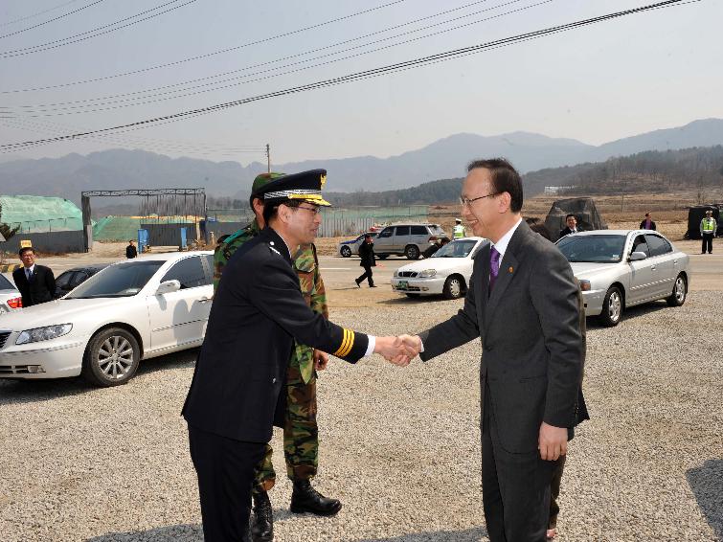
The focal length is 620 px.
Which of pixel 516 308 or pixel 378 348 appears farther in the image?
pixel 378 348

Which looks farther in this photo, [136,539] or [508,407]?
[136,539]

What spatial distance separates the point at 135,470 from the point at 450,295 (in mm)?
10740

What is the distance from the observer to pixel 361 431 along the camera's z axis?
5.62 meters

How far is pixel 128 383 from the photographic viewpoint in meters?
7.79

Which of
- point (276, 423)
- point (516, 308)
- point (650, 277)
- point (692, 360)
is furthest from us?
point (650, 277)

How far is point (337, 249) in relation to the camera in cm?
3893

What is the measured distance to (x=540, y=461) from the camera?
8.72ft

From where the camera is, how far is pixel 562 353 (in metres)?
2.45

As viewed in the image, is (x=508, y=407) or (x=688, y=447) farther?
(x=688, y=447)

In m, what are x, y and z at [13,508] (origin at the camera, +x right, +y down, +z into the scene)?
(-2.41, 1.65, 4.30)

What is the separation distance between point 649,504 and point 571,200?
3271 cm

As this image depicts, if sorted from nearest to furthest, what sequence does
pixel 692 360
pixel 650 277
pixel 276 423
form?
pixel 276 423 → pixel 692 360 → pixel 650 277

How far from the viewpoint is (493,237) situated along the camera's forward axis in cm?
282

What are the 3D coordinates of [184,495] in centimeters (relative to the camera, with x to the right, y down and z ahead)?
(-125, 159, 437)

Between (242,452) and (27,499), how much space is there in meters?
2.72

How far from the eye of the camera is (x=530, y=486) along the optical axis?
2.64 m

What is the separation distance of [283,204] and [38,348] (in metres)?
5.44

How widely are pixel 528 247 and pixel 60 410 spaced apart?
5.98 meters

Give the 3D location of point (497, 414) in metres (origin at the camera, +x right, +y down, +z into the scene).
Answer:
(0.60, 0.63, 2.71)

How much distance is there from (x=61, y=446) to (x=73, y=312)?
2.42 metres

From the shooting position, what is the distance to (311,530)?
382cm

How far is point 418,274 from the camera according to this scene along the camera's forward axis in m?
14.7
